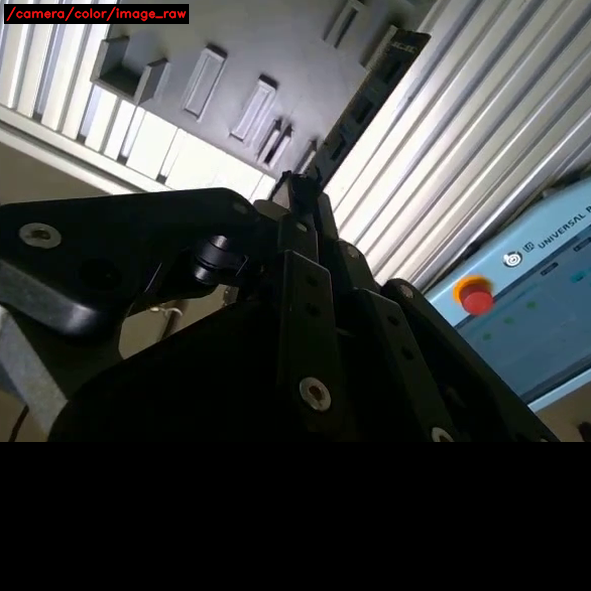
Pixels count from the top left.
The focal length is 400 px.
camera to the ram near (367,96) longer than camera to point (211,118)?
no

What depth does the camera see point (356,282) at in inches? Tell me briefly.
The picture puts point (356,282) at a depth of 4.2 inches.

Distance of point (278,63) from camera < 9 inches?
no

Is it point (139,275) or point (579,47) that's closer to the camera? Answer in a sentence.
The nearer to the camera, of point (139,275) and point (579,47), is point (139,275).

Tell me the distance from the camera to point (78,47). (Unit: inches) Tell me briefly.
The range from the camera to point (78,47) is 12.7 inches.

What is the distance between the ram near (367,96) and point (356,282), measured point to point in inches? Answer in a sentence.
The actual distance between the ram near (367,96) and point (356,282) is close to 3.0 inches.

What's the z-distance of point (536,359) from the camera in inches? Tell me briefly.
In camera coordinates, point (536,359) has a depth of 17.5 inches.

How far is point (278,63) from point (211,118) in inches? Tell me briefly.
Point (278,63) and point (211,118) sit about 2.9 inches from each other.

